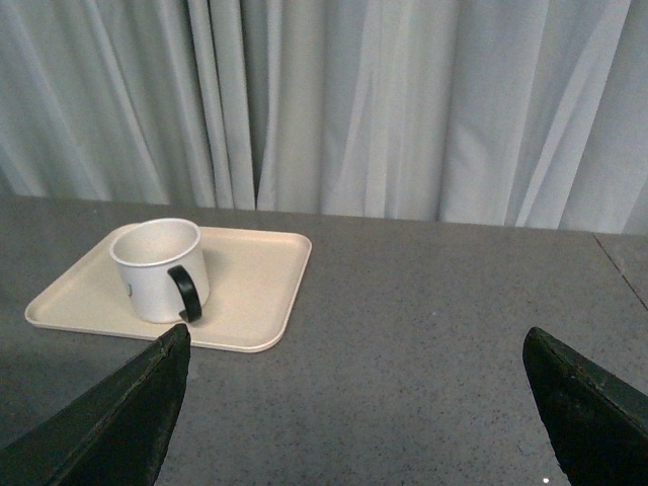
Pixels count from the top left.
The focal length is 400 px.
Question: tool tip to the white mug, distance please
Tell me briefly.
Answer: Roughly 0.352 meters.

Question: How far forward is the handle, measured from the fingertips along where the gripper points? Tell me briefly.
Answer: Still 0.243 meters.

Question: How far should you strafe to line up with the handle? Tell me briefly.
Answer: Looks like 0.142 meters to the left.

